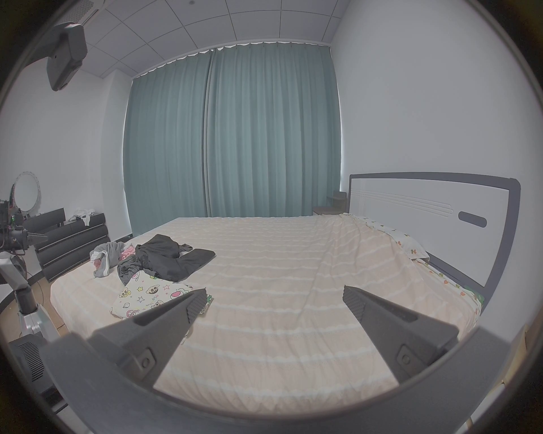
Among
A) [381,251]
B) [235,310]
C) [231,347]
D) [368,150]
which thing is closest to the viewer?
[231,347]

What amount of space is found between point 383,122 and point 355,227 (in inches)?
34.95

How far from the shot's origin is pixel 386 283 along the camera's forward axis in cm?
42.5

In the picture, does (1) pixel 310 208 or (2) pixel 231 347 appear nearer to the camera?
(2) pixel 231 347

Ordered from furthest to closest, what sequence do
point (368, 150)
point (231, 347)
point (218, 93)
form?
point (218, 93), point (368, 150), point (231, 347)

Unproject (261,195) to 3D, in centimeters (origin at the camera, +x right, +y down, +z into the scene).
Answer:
(-12.1, -27.7, 183.8)

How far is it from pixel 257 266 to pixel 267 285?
13.9 centimetres

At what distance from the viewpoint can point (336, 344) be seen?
0.26 meters

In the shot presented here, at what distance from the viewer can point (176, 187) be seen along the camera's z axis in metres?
1.83

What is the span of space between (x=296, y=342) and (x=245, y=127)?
198.7 cm

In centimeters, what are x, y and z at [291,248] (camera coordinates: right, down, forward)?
(11.3, 17.3, 80.2)

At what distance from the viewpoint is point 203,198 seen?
6.035ft

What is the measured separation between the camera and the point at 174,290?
15.28 inches

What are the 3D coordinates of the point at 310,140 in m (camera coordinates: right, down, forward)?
(0.495, -0.960, 1.671)

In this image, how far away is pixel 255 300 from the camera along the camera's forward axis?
1.416 feet

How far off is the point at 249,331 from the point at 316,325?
0.584ft

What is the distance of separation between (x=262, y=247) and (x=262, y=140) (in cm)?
140.0

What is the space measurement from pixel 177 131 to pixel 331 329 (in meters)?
2.45

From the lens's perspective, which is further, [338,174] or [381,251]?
[338,174]

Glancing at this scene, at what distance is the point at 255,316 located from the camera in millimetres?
367

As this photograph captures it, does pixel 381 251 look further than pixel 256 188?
No

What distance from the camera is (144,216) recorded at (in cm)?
192.5

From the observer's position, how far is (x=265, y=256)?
2.358ft
